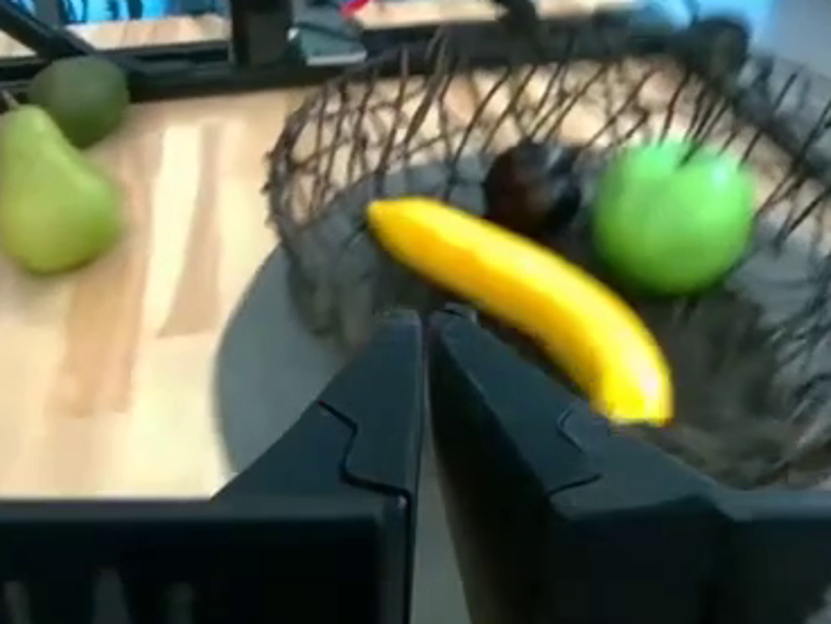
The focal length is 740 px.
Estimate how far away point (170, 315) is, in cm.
41.5
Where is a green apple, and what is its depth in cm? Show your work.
Pixel: (676, 206)
Edges: (597, 196), (747, 239)
Apparent size = √((747 − 597)² + (239 − 196)²) = 156 px
Actual size ≈ 7.6 cm
Distance = focal length × actual size ÷ apparent size = 740 × 7.6 ÷ 156 = 36.1 cm
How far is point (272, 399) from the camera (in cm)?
36.1
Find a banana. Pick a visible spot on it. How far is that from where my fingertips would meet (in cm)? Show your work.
Where the fingertips would meet: at (442, 344), depth ≈ 10.9 cm
Banana: at (466, 254), depth ≈ 37.9 cm
Forward = object depth − fingertip depth = 37.9 − 10.9 = 27.0 cm
Right of the fingertips ≈ 3.9 cm
Down from the fingertips ≈ -0.1 cm
Distance = √(forward² + right² + down²) = √(27.0² + 3.9² + (-0.1)²) = 27.3 cm
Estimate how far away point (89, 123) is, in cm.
54.6
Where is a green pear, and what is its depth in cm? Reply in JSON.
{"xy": [53, 209], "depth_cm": 41.8}
